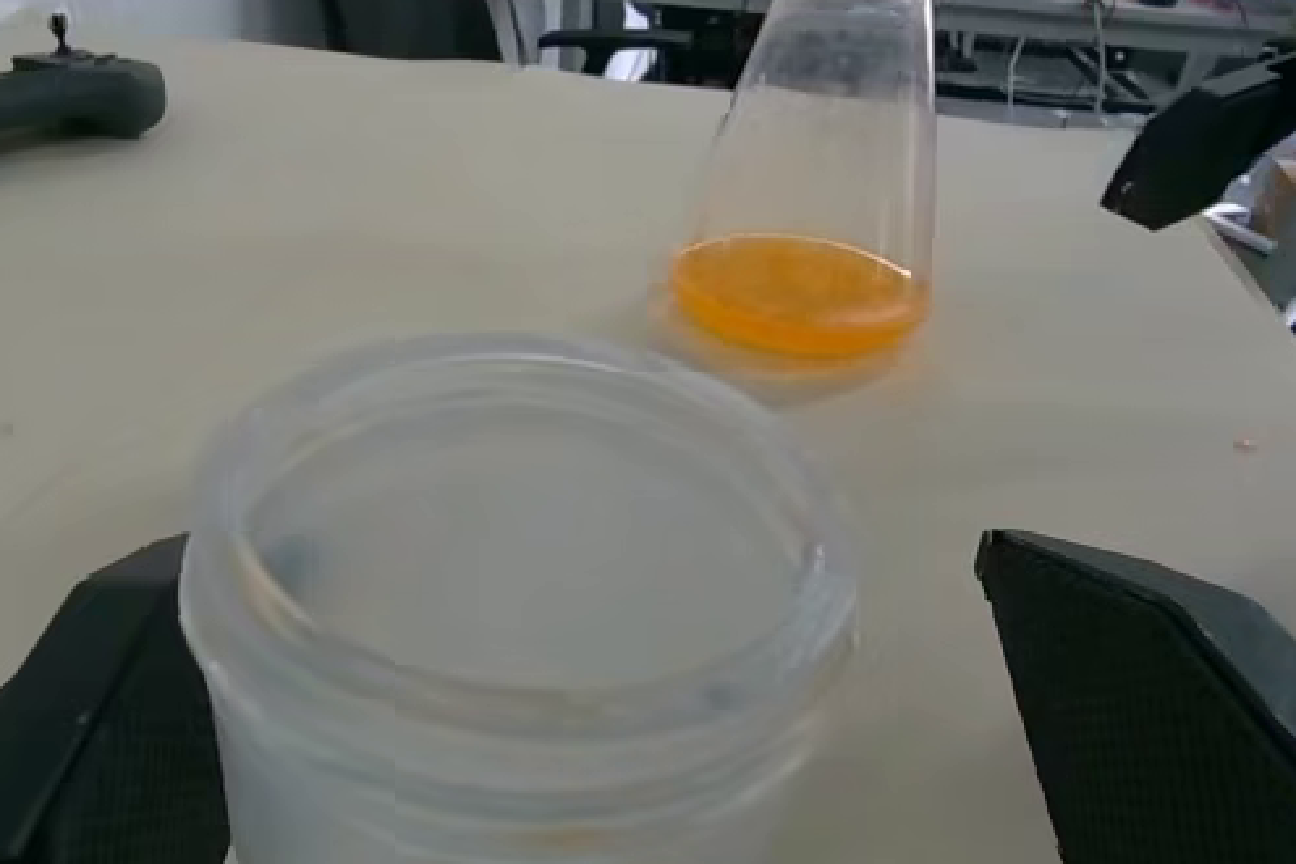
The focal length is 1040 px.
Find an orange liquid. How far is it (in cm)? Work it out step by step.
Pixel: (786, 294)
Edges: (670, 283), (925, 309)
Apparent size = sqrt((925 - 670)^2 + (309 - 283)^2) = 256 px
Physical size: about 9.5 cm
Depth = focal length * physical size / apparent size = 1040 * 9.5 / 256 = 38.6 cm
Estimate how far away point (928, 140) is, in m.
0.362
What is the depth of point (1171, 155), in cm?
21.3
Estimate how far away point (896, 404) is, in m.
0.353
